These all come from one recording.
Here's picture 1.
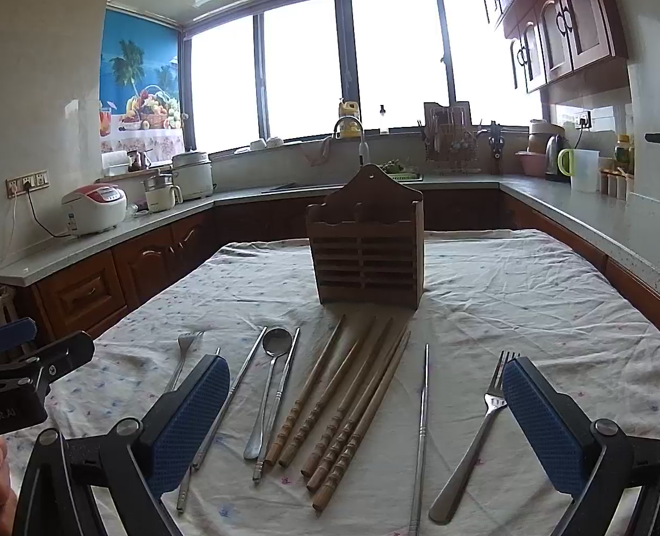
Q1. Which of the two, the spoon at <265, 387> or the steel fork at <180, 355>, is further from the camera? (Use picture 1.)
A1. The more distant is the steel fork.

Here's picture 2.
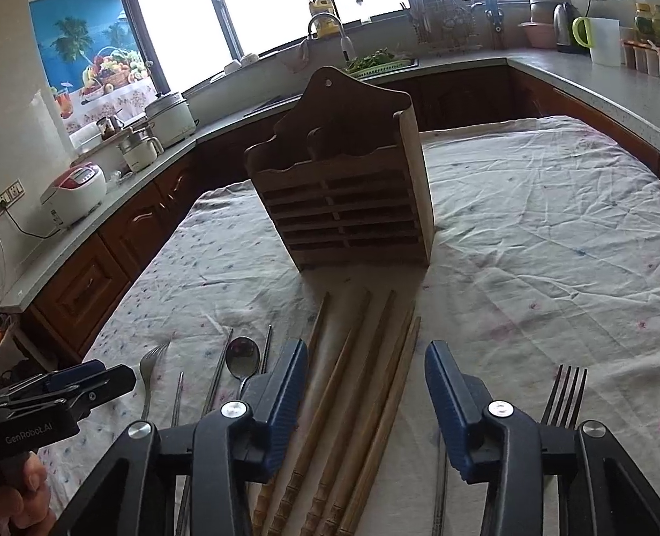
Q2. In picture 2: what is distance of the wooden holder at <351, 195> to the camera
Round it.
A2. Somewhere near 0.3m.

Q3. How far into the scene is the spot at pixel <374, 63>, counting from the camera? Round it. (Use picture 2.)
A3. 1.2m or so.

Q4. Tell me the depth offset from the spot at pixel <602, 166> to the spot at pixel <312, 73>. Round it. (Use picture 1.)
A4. The spot at pixel <312, 73> sits 1.2m further back.

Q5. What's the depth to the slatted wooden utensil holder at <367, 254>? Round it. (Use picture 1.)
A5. The depth is 0.4m.

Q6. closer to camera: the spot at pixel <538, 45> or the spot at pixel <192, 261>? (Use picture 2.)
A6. The spot at pixel <192, 261> is closer.

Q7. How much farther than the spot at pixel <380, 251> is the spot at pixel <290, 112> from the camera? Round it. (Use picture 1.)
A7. 1.8m, approximately.

